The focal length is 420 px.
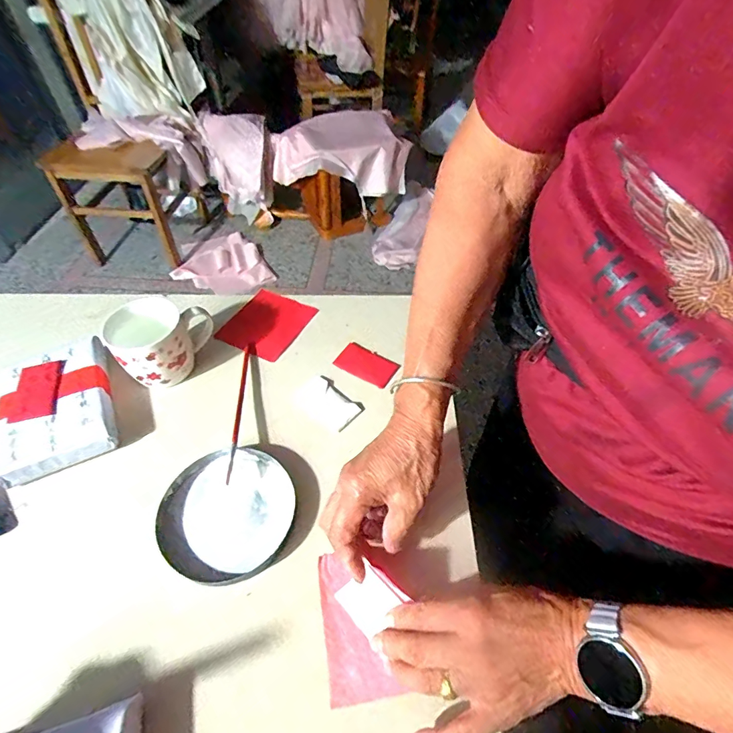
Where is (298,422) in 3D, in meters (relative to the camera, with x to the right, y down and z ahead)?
(-0.077, 0.064, 0.482)

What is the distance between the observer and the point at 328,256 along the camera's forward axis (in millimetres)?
1751

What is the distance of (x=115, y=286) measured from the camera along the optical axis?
5.302ft

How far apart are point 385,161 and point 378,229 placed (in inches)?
10.94

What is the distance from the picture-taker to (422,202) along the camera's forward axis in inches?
72.41

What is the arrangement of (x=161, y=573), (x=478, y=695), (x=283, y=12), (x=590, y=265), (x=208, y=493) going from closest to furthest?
1. (x=590, y=265)
2. (x=478, y=695)
3. (x=161, y=573)
4. (x=208, y=493)
5. (x=283, y=12)

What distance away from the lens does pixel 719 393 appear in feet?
0.635

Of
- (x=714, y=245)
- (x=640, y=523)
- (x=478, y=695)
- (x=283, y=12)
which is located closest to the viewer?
(x=714, y=245)

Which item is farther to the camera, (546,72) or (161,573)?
(161,573)

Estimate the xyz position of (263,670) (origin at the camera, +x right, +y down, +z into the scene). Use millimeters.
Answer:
(-84, 248, 344)

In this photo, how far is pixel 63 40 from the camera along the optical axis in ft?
4.601

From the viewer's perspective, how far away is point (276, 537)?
0.397m

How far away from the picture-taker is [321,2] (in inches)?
76.59

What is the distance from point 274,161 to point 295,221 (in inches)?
13.16

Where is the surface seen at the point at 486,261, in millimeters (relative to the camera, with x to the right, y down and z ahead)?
(96, -84, 338)

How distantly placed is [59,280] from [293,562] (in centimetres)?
159.1

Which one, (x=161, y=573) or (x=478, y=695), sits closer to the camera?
(x=478, y=695)

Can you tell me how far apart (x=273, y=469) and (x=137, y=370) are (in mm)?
191

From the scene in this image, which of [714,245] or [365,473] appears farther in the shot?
[365,473]

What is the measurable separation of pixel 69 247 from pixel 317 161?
3.592 ft

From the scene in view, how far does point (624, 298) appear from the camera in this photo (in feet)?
0.740

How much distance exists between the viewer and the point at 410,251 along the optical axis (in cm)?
171.6
